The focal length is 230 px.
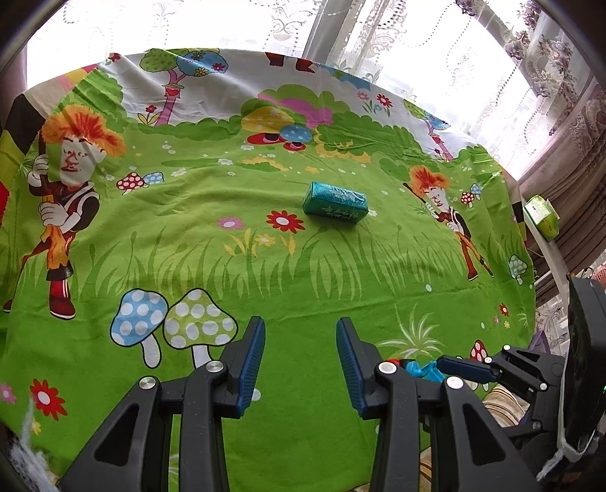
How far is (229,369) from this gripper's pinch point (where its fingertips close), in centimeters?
5.8

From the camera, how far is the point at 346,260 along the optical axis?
0.243m

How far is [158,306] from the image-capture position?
157 millimetres

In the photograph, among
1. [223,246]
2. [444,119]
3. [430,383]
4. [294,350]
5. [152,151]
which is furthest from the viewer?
[444,119]

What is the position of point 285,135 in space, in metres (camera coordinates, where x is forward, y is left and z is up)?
(0.348, 0.022, 0.211)

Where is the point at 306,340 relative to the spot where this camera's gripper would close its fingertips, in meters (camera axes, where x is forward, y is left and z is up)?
(0.054, -0.007, -0.030)

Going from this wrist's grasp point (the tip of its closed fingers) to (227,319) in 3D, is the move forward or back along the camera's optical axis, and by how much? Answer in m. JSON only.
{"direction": "forward", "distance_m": 0.043}

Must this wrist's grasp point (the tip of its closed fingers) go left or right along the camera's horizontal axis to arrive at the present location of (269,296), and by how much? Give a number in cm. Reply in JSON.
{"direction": "left", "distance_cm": 2.5}

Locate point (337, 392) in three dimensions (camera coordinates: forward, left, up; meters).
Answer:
(0.165, -0.031, -0.105)

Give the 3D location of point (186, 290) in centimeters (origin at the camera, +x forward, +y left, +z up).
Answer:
(17.4, 9.1, -2.3)

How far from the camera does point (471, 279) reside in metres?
0.299

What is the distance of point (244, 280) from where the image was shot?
0.196 meters

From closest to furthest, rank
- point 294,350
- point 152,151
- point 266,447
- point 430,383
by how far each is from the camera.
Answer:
point 430,383, point 266,447, point 294,350, point 152,151

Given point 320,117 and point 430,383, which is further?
point 320,117

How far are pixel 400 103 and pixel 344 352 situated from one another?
0.596 metres

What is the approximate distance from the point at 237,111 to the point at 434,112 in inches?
21.13

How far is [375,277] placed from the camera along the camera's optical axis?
24.1 cm

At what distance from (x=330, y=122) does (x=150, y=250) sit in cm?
37.4

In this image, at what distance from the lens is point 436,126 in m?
0.478

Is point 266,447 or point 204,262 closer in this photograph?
point 266,447

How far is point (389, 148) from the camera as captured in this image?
40.9cm

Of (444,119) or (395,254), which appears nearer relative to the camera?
(395,254)

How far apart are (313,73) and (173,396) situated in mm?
521

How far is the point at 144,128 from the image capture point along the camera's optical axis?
23.9 centimetres

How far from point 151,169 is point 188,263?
16.0 cm

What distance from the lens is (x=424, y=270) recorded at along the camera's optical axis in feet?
0.888

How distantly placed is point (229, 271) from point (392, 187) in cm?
31.0
